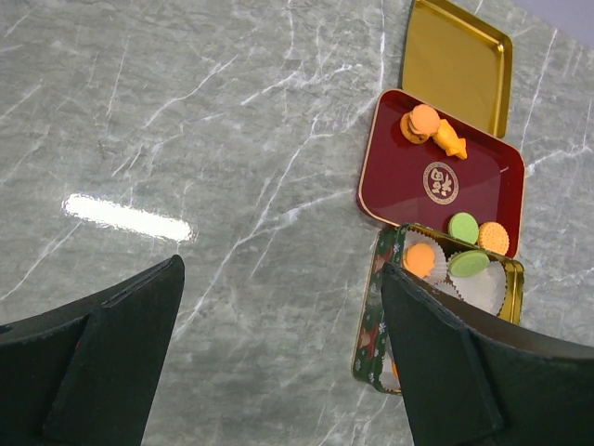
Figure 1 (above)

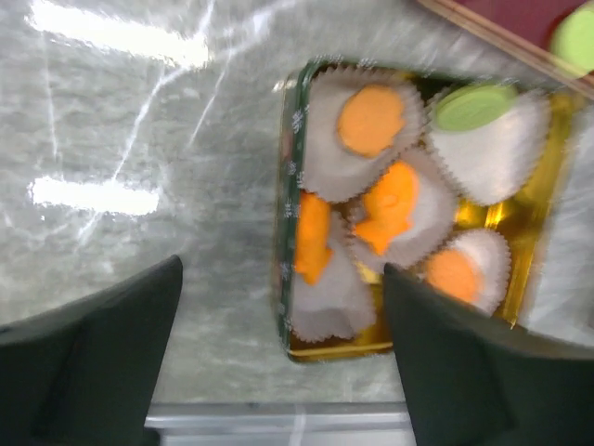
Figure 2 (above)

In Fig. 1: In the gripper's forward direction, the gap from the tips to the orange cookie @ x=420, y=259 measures 15.2 cm.
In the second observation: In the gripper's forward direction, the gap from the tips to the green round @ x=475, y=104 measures 11.0 cm.
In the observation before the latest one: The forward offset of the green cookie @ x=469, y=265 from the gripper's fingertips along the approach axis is 15.4 cm.
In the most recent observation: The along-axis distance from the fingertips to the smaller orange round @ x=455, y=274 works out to 5.6 cm.
